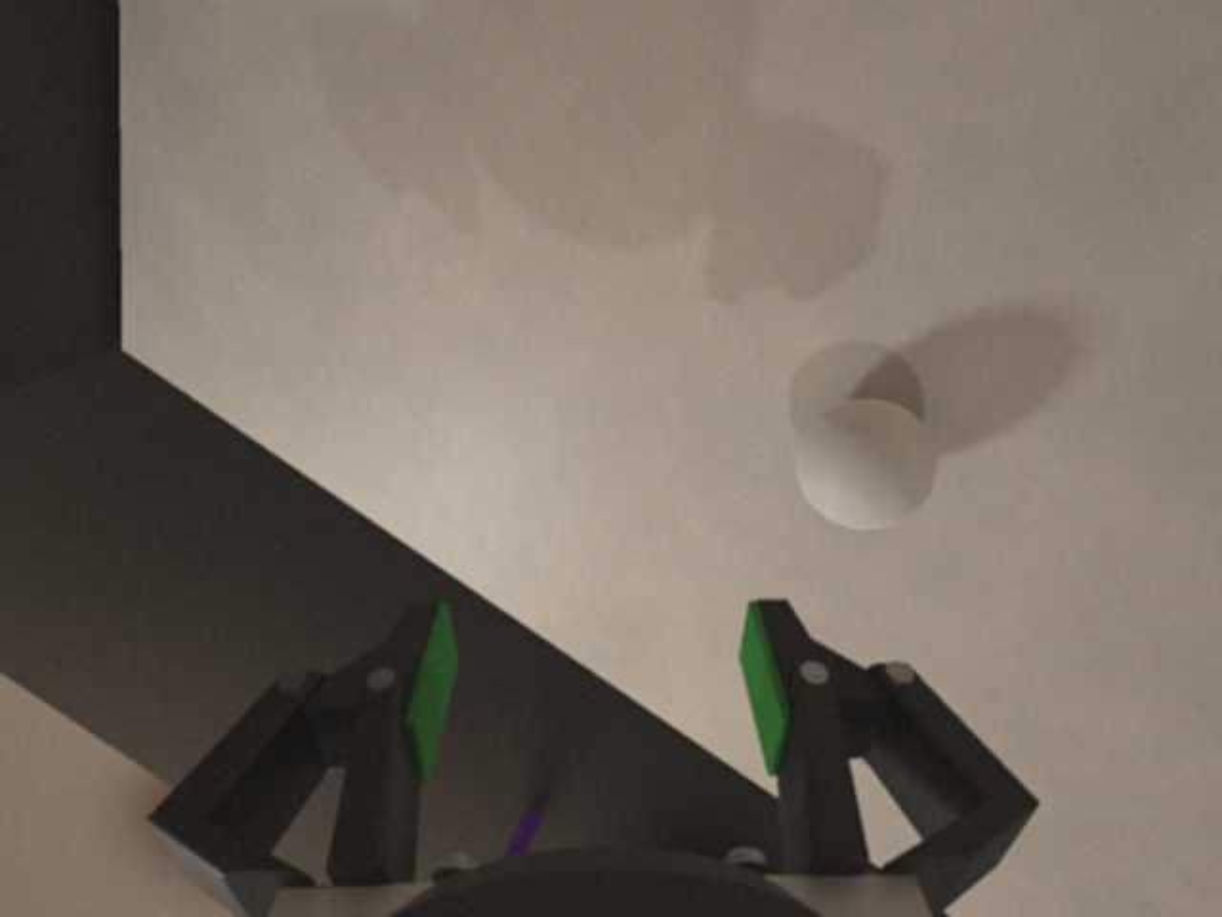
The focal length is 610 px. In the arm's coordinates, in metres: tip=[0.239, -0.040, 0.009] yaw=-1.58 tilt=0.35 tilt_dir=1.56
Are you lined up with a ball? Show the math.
Ball: at (867, 465)
Spot straight below the gripper: (702, 408)
Error right in the image ≈ 0.053 m
Error up in the image ≈ 0.010 m, ignoring height (the point only appears below the landing spot because of the viewpoint)
Image right, in the arm's axes = (cos(yaw), sin(yaw)) = (cos(-1.58), sin(-1.58)) = (-0.009, -1.000)
Image up, in the arm's axes = (-sin(yaw), cos(yaw)) = (1.000, -0.009)
Move = error right × image right + error up × image up = 0.053 × (-0.009, -1.000) + 0.010 × (1.000, -0.009) = (0.010, -0.053) m
New position = tip + move = (0.239, -0.040) + (0.010, -0.053) = (0.249, -0.093) m
Distance to move = √(0.010² + (-0.053)²) = 0.054 m
Lined up (within 0.02 m)? 0.054 ≥ 0.02, so no
